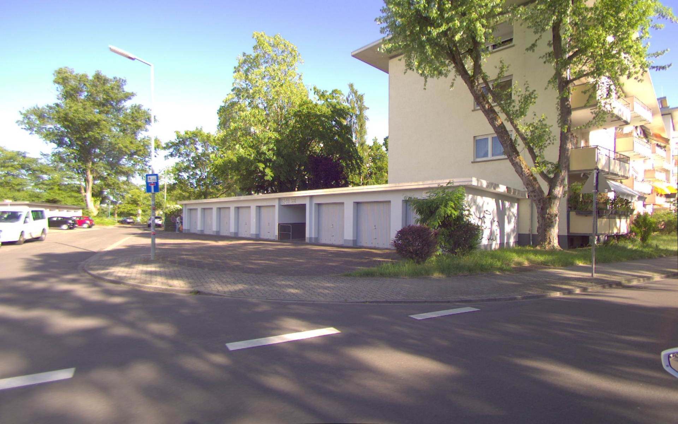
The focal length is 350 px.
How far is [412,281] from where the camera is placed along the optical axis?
825 centimetres

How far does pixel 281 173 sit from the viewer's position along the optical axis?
2799 cm

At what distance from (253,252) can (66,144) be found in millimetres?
55452

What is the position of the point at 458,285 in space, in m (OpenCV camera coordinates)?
(2.69, 1.56, 8.00)

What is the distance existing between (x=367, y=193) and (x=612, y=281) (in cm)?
982

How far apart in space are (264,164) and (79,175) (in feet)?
147

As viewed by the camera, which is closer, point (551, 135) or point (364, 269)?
point (364, 269)

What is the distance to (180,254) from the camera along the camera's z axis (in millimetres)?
11971

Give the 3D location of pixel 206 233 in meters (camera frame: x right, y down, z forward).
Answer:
(-10.07, 1.37, 25.96)

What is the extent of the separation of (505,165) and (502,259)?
7745mm

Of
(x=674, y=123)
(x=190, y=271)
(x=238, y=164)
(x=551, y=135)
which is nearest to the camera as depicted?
(x=190, y=271)

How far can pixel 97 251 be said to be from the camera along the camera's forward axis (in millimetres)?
14124

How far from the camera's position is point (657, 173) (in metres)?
43.2

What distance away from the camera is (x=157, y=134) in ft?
207

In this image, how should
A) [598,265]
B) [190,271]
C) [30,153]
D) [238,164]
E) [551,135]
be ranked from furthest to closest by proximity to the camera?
[30,153]
[238,164]
[551,135]
[598,265]
[190,271]

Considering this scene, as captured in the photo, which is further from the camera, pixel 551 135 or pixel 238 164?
pixel 238 164

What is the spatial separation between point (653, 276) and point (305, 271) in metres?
10.4

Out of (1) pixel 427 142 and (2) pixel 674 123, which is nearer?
(1) pixel 427 142

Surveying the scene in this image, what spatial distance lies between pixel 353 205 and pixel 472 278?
9.27m

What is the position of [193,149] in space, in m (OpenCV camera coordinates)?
(-24.13, -10.13, 56.66)

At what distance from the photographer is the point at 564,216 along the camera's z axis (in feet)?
53.2

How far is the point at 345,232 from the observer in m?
17.5

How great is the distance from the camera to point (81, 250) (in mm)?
14237
